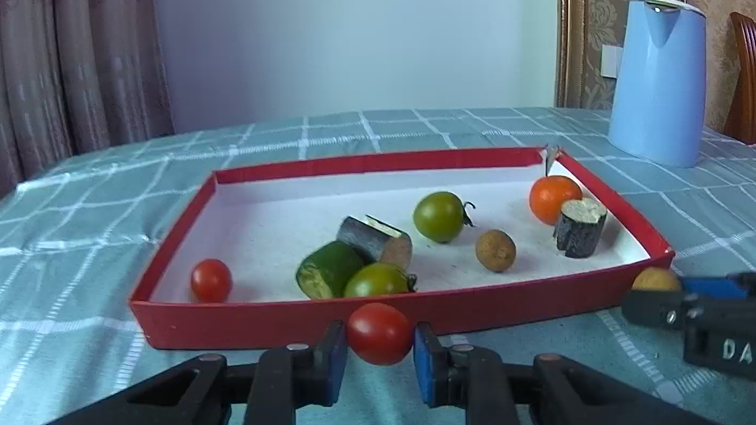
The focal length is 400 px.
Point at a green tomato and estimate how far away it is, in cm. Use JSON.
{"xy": [438, 216], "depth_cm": 26.6}
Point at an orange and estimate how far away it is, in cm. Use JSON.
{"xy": [551, 198], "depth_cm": 28.2}
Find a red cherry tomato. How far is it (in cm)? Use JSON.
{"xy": [378, 333], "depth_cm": 13.2}
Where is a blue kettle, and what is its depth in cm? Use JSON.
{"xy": [657, 80], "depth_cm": 41.2}
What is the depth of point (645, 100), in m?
0.43
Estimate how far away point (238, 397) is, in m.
0.09
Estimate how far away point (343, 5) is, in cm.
99.6
